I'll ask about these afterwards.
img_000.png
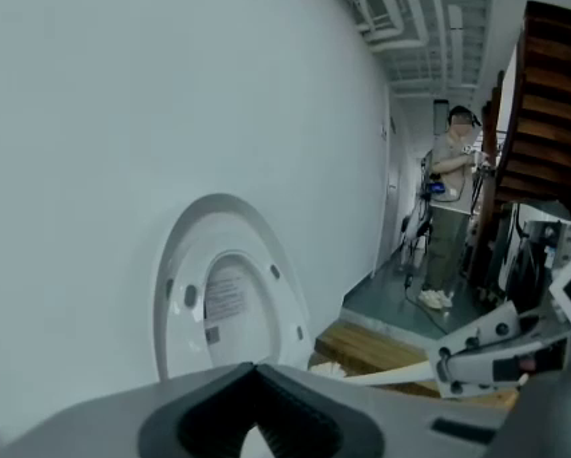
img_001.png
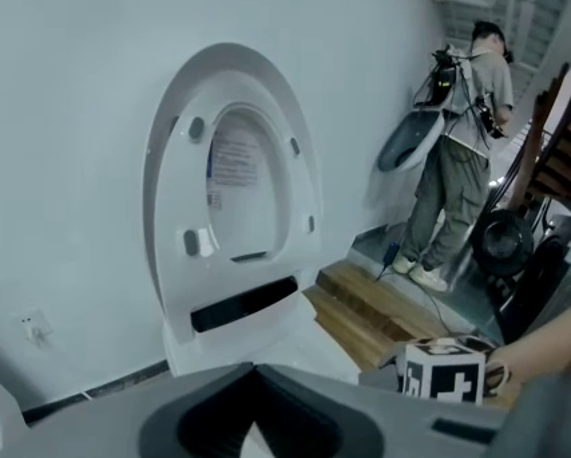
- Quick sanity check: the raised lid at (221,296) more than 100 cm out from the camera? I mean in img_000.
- No.
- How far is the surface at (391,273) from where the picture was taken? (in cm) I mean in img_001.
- 129.1 cm.
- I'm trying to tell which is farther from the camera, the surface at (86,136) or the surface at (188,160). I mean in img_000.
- The surface at (188,160).
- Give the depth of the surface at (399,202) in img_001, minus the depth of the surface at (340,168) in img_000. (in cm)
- 98.1 cm.
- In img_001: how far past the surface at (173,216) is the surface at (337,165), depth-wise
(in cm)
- 62.1 cm.
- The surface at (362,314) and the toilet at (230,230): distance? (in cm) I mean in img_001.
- 97.6 cm.
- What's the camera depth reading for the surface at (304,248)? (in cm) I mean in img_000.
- 86.8 cm.
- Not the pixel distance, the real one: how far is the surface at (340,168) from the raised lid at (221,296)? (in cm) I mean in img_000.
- 93.5 cm.
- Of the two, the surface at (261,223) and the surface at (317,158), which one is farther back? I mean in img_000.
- The surface at (317,158).
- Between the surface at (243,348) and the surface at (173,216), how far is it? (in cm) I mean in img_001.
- 31.1 cm.
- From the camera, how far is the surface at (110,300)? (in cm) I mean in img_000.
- 29.2 cm.
